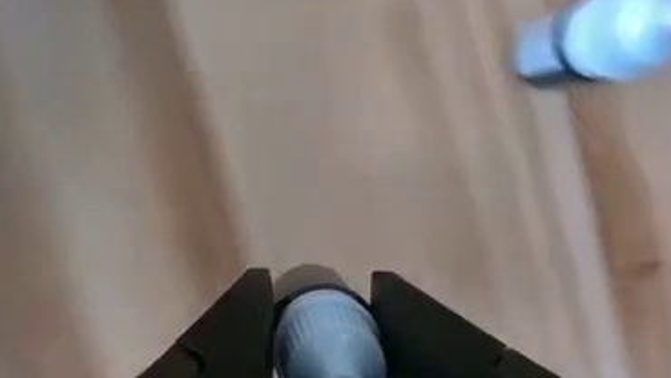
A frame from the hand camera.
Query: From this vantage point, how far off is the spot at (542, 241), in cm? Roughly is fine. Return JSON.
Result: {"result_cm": 16}
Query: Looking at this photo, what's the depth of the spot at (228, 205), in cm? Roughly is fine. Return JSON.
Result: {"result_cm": 15}
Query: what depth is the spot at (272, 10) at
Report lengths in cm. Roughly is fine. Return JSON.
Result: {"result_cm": 14}
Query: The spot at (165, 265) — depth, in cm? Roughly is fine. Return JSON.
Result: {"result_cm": 14}
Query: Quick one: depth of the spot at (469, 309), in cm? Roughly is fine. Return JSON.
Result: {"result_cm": 15}
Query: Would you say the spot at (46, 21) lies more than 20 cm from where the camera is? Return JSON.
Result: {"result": false}
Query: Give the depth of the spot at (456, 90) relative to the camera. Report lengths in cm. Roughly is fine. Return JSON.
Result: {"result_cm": 15}
